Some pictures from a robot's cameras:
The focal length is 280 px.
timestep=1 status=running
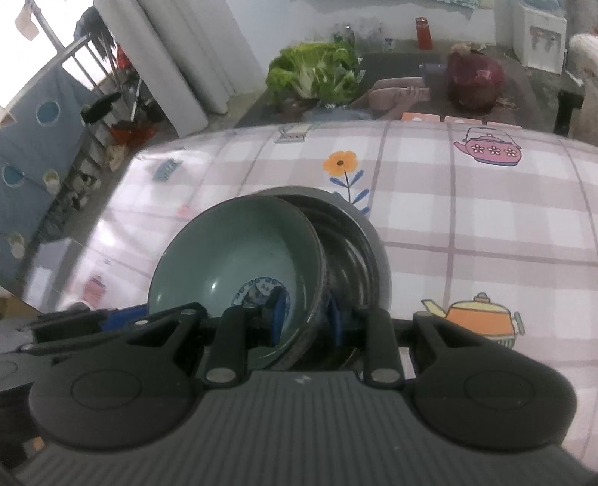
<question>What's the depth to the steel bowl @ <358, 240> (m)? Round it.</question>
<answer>0.16</answer>
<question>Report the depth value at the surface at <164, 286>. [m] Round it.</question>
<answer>0.15</answer>
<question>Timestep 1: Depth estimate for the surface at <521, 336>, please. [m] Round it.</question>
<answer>0.14</answer>
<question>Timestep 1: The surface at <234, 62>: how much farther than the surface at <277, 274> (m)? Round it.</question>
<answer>1.22</answer>
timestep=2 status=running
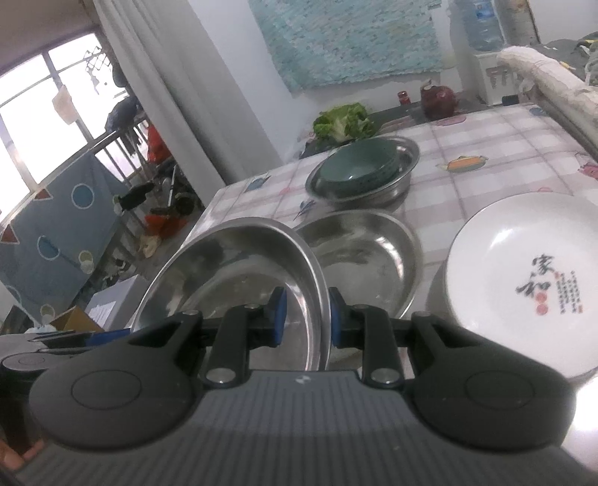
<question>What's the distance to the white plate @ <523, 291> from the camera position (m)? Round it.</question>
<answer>0.17</answer>
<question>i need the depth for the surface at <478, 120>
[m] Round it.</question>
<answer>0.42</answer>
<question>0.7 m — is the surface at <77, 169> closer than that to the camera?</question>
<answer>nope</answer>
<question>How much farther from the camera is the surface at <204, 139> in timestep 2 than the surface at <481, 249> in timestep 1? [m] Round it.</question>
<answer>1.51</answer>
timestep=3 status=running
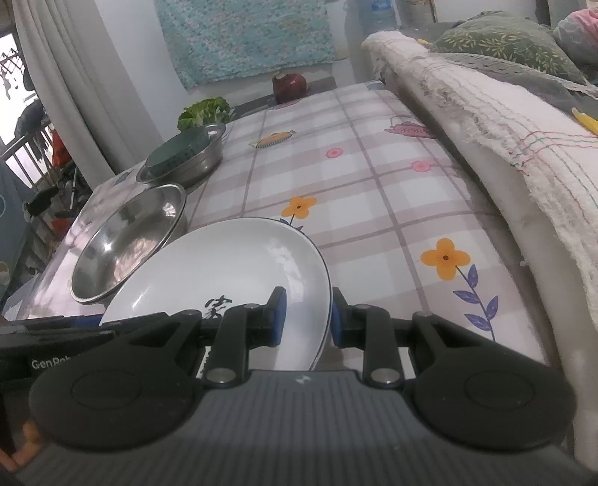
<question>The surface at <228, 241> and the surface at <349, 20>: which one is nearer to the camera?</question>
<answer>surface at <228, 241></answer>
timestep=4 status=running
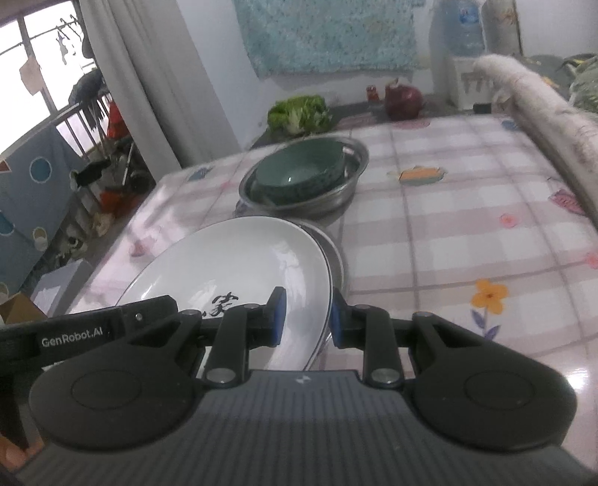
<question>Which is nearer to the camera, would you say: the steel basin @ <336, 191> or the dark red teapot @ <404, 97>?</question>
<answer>steel basin</answer>
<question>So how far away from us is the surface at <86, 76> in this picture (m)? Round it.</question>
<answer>1.52</answer>
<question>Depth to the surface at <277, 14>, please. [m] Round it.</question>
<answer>1.58</answer>
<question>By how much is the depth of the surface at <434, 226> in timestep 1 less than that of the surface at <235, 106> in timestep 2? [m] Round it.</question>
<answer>1.49</answer>
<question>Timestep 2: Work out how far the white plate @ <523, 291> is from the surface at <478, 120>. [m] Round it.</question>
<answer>0.39</answer>
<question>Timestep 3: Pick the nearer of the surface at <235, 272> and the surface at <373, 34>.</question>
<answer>surface at <235, 272></answer>
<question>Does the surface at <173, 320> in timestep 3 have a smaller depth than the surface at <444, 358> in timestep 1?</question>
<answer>nope</answer>
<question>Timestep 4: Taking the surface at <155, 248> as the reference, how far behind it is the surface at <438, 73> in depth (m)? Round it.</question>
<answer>1.20</answer>
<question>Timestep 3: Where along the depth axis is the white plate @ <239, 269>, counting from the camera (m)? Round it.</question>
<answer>0.19</answer>
